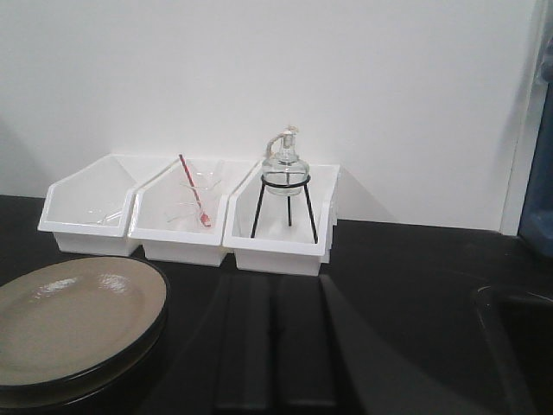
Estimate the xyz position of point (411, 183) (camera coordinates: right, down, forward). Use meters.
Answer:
(0.249, -0.019, 0.785)

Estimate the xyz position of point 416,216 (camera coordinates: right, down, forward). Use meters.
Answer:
(0.265, 0.042, 0.807)

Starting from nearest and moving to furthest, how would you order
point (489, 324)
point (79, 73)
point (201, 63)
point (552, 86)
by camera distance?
1. point (489, 324)
2. point (552, 86)
3. point (201, 63)
4. point (79, 73)

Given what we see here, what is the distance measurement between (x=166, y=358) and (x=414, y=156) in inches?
20.64

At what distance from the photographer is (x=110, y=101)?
0.854 m

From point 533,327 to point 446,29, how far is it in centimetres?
45.2

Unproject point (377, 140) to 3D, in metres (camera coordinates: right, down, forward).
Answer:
(0.182, -0.096, 0.769)

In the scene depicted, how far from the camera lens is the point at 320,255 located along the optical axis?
2.000 ft

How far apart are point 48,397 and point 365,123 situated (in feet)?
1.988

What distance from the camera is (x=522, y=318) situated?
0.560 metres

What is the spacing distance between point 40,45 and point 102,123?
0.598 feet

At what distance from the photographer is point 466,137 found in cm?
73.5

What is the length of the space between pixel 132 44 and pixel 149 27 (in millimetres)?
48

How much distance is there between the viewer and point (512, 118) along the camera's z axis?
0.707 meters

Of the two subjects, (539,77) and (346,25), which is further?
(346,25)

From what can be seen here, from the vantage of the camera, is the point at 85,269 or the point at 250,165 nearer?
the point at 85,269

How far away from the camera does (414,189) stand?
789 millimetres

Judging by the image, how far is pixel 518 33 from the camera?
2.171 feet

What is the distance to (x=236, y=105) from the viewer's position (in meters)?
0.802

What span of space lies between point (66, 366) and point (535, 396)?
48.0 cm

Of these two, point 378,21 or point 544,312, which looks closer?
point 544,312

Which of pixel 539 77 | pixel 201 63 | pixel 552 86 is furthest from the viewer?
pixel 201 63

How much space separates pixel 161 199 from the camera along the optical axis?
739mm
